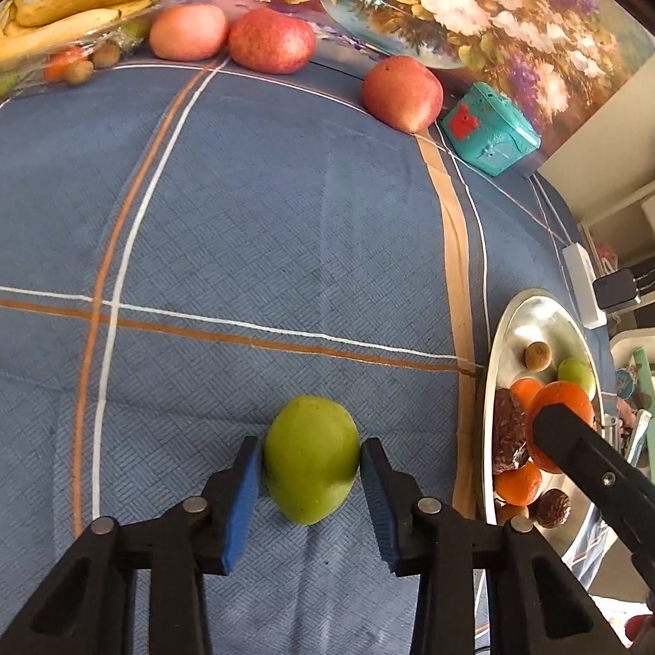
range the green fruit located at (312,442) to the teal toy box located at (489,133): 33cm
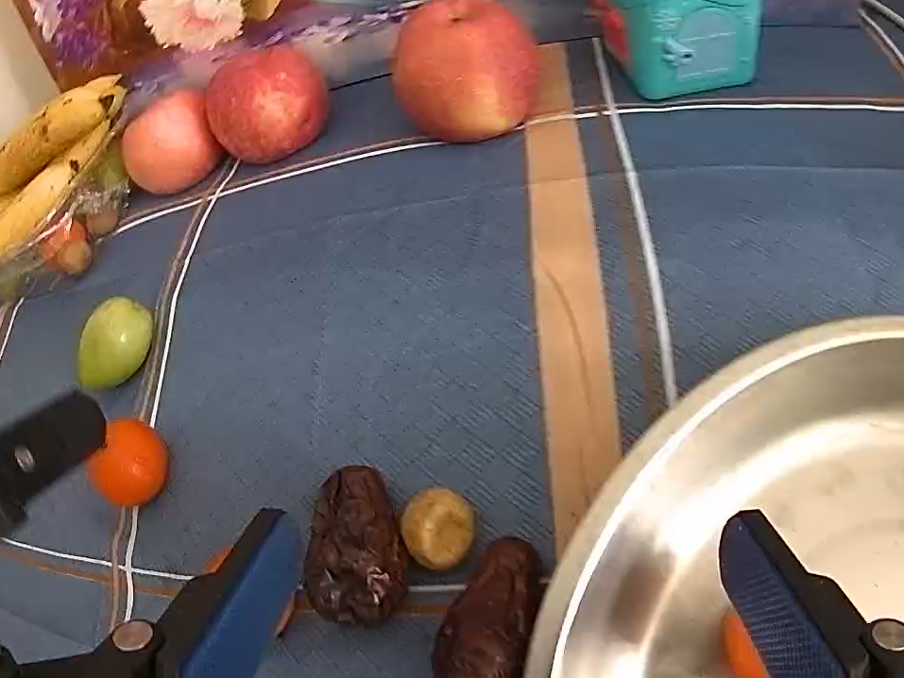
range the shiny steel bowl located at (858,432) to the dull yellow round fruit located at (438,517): 15cm
